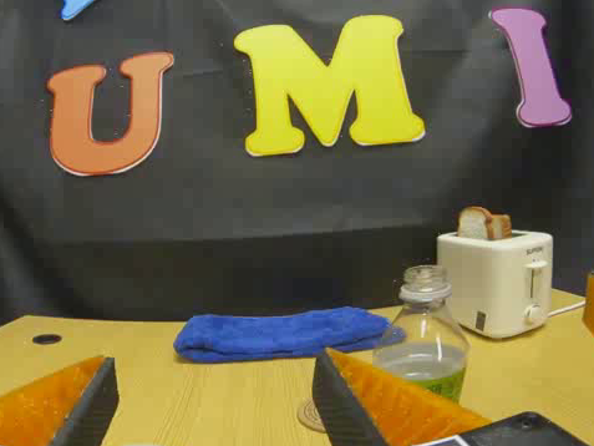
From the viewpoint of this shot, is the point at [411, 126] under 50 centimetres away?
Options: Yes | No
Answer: No
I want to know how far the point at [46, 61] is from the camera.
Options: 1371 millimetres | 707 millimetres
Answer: 707 millimetres
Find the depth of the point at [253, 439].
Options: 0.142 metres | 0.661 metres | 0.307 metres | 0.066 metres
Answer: 0.307 metres
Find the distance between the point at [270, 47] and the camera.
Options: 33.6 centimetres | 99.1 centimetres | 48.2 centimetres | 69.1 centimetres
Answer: 69.1 centimetres
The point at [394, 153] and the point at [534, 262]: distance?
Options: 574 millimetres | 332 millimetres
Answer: 332 millimetres
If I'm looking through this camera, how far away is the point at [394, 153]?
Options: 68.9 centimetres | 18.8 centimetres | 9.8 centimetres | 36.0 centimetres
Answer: 68.9 centimetres
